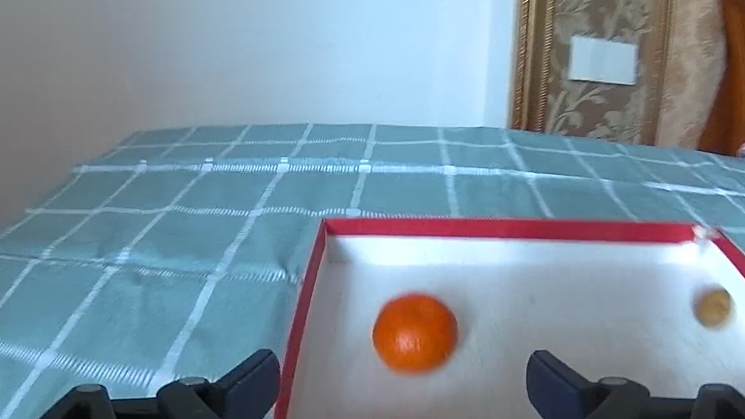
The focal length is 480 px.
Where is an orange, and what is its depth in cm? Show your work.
Position in the image: (415, 328)
Edges: (372, 332), (457, 332)
Size in the image = 457 - 372 = 85 px
Real size ~ 4.4 cm
Distance = focal length * real size / size in the image = 480 * 4.4 / 85 = 24.8 cm
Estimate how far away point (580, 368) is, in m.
0.251
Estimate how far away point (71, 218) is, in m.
0.388
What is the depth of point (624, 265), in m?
0.343
